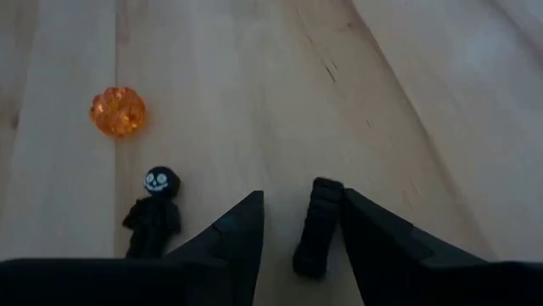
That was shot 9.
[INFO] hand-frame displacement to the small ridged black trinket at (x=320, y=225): Right: 0.3 inches, then down: 0.1 inches, then back: 0.5 inches.
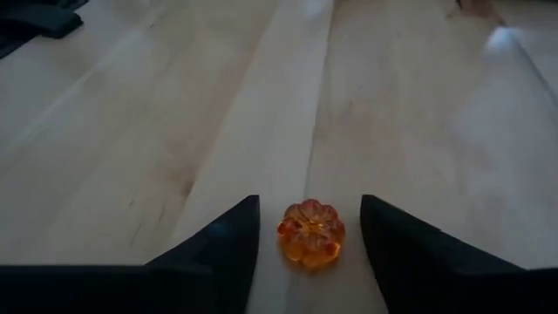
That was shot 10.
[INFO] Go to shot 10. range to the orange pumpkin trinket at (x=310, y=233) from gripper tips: 0.7 inches.
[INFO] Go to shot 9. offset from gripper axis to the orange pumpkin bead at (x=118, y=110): Left: 3.1 inches, then up: 1.2 inches.
